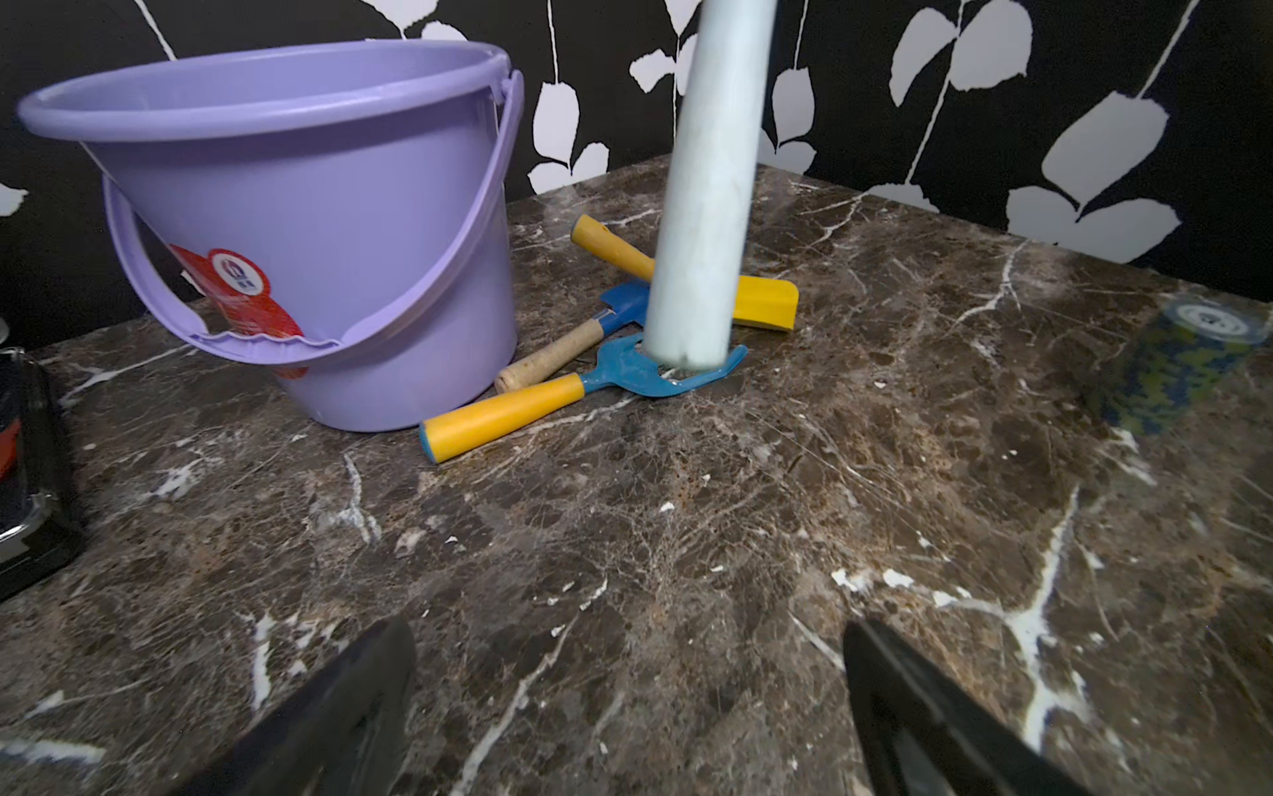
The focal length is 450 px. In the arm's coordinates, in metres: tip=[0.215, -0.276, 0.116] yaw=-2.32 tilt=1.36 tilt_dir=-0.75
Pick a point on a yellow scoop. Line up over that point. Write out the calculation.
Yellow scoop: pixel (766, 300)
Where the gripper would land: (631, 778)
Gap right in the picture ≈ 0.114 m
Gap up in the picture ≈ 0.281 m
Picture right, in the arm's axes = (cos(yaw), sin(yaw)) = (cos(-2.32), sin(-2.32)) = (-0.681, -0.732)
Picture up, in the arm's axes = (-sin(yaw), cos(yaw)) = (0.732, -0.681)
Move = gap right × picture right + gap up × picture up = 0.114 × (-0.681, -0.732) + 0.281 × (0.732, -0.681) = (0.128, -0.275) m
Goal = tip + move = (0.215, -0.276) + (0.128, -0.275) = (0.343, -0.551) m
Distance to move = √(0.128² + (-0.275)²) = 0.303 m
Lined up already (within 0.02 m)? 0.303 ≥ 0.02, so no
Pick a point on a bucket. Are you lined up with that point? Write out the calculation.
Bucket: pixel (311, 167)
Where the gripper would land: (631, 778)
Gap right in the picture ≈ -0.123 m
Gap up in the picture ≈ 0.147 m
Picture right, in the arm's axes = (cos(yaw), sin(yaw)) = (cos(-2.32), sin(-2.32)) = (-0.681, -0.732)
Picture up, in the arm's axes = (-sin(yaw), cos(yaw)) = (0.732, -0.681)
Move = gap right × picture right + gap up × picture up = -0.123 × (-0.681, -0.732) + 0.147 × (0.732, -0.681) = (0.191, -0.010) m
Goal = tip + move = (0.215, -0.276) + (0.191, -0.010) = (0.406, -0.286) m
Distance to move = √(0.191² + (-0.010)²) = 0.191 m
Lined up (within 0.02 m)? 0.191 ≥ 0.02, so no
